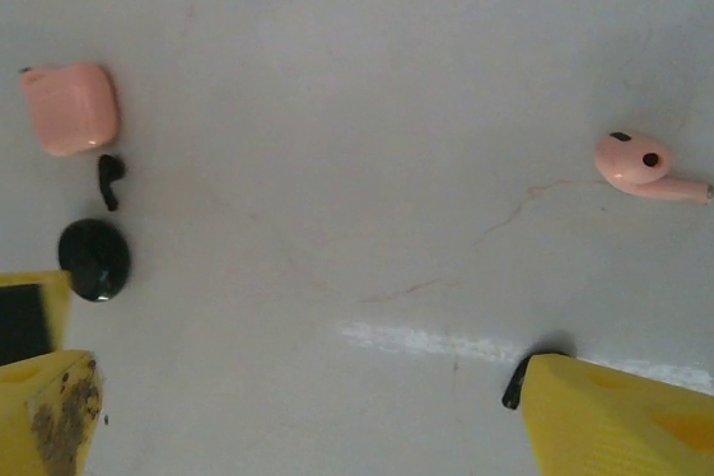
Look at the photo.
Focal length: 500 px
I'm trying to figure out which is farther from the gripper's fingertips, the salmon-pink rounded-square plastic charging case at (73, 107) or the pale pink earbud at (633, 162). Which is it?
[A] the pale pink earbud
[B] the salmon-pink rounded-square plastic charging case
B
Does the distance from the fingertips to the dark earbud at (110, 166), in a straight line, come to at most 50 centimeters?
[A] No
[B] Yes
B
